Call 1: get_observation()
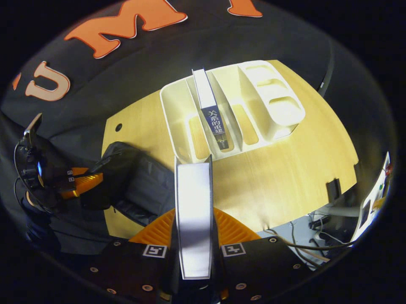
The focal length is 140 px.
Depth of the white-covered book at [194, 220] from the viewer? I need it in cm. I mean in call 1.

10.0

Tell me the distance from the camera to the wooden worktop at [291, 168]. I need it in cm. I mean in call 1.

35.4

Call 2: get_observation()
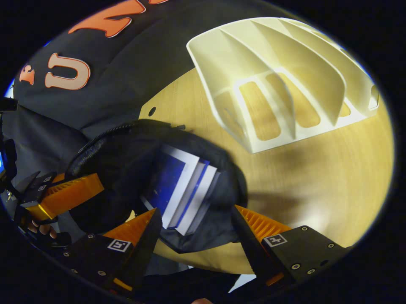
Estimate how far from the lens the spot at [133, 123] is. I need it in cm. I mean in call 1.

61.3

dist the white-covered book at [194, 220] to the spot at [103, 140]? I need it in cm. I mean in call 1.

81.9

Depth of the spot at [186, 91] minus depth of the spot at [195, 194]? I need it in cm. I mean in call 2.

24.0

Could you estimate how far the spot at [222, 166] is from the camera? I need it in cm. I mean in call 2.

22.5

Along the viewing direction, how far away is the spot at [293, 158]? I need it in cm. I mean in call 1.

36.2

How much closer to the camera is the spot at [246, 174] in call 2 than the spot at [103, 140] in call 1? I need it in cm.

43.3

